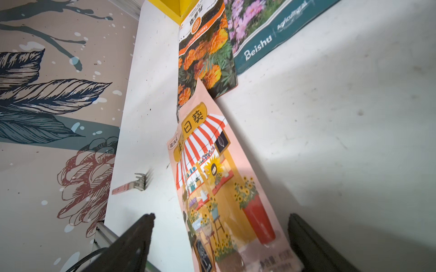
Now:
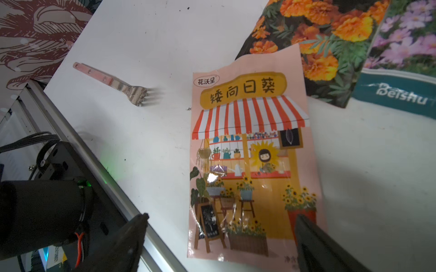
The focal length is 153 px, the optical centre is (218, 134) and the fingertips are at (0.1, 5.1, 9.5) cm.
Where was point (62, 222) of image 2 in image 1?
out of view
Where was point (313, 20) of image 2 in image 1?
[198, 58]
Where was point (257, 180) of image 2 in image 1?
[217, 194]
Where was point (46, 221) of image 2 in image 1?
out of view
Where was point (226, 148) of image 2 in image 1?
[190, 182]
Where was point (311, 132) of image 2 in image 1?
[230, 125]
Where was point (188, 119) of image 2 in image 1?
[172, 177]
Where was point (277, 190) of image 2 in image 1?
[229, 193]
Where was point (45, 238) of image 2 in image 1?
out of view
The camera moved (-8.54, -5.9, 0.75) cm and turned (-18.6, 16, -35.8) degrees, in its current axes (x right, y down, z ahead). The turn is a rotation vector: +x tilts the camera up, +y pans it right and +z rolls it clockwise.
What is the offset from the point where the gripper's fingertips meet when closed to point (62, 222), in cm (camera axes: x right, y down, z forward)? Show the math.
Same point in image 1: out of view, so can't triangulate
Depth ≈ 15.3 cm
Right of the camera ≈ -15.7 cm
Down from the camera ≈ 8.2 cm
From the fingertips = (right, down, depth) - fingertips = (-15.7, 8.2, 15.3) - (0.1, 5.1, 9.5) = (-15.8, 3.1, 5.8) cm
Between the fingers? no
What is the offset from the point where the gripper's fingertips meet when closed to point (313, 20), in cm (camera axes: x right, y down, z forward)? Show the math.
Same point in image 1: (198, 58)
Lens distortion: small
Without the rotation = (198, 58) rotated by (18.6, -16, 35.8) degrees = (227, -32)
Parallax in x = 227 - 313 = -86 px
Pixels from centre = 227 - 218 = 9 px
Depth = (focal length × move right - pixels from centre × move ahead) / parallax = (153 × (-8.54) - 9 × 0.75) / (-86) = (-1306.62 - 6.75) / (-86) = -1313.37 / (-86) = 15.3 cm
Right of the camera ≈ 9.5 cm
Down from the camera ≈ -10.6 cm
From the fingertips = (right, down, depth) - fingertips = (9.5, -10.6, 15.3) - (0.1, 5.1, 9.5) = (9.4, -15.7, 5.8) cm
Between the fingers? no
